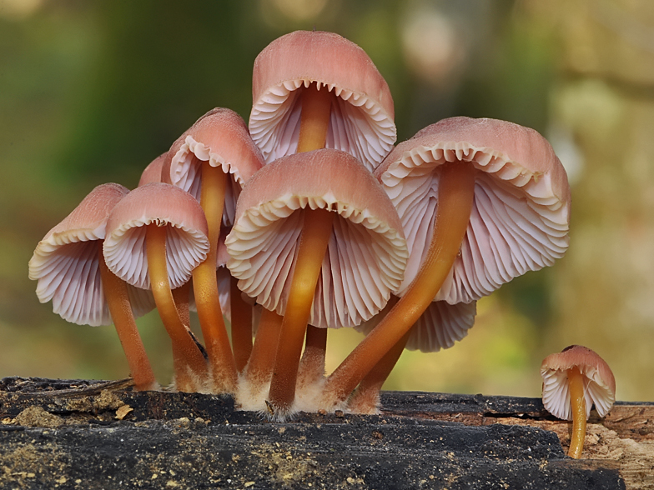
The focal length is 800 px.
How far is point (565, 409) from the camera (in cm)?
10.1
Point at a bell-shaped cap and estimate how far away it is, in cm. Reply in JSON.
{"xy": [498, 201], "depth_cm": 9.4}
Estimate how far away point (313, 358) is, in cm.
9.6
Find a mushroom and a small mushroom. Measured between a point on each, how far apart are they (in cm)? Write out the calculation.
Mushroom: pixel (317, 118), depth ≈ 9.2 cm
Small mushroom: pixel (217, 193), depth ≈ 9.5 cm
Offset across the image ≈ 1.5 cm
Depth offset = 9.5 - 9.2 = 0.3 cm
Distance = √(offset across the image² + depth offset²) = √(1.5² + 0.3²) = 1.5 cm
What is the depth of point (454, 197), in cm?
8.9
